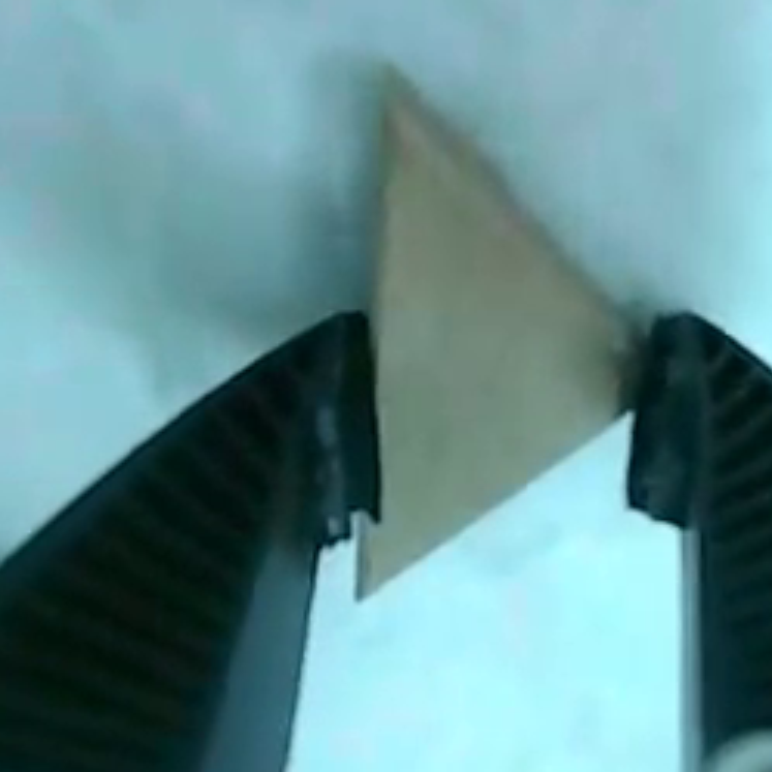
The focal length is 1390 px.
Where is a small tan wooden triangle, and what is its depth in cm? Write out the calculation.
Pixel: (463, 339)
Edge pixels: (372, 336), (632, 346)
Span in the image = sqrt((632 - 372)**2 + (346 - 336)**2) = 260 px
True span ~ 2.2 cm
Depth = focal length * true span / span in the image = 1390 * 2.2 / 260 = 11.8 cm
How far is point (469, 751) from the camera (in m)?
0.142
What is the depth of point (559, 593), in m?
0.134
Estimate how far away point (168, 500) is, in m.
0.101
